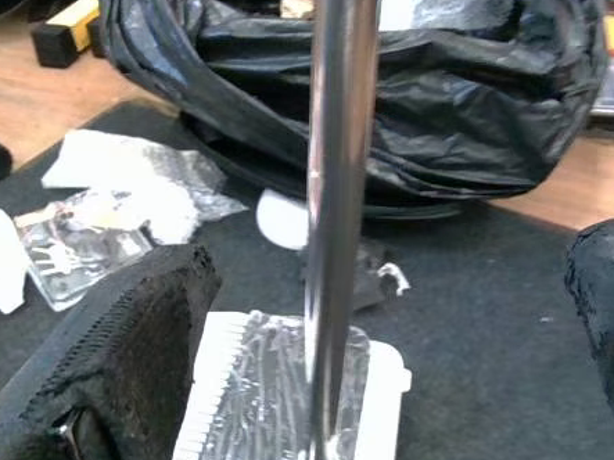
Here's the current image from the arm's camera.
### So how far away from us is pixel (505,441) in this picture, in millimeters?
~415 mm

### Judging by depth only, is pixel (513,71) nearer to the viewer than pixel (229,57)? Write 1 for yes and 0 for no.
1

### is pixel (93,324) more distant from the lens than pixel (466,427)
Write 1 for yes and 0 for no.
0

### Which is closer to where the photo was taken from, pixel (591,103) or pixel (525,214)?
pixel (591,103)

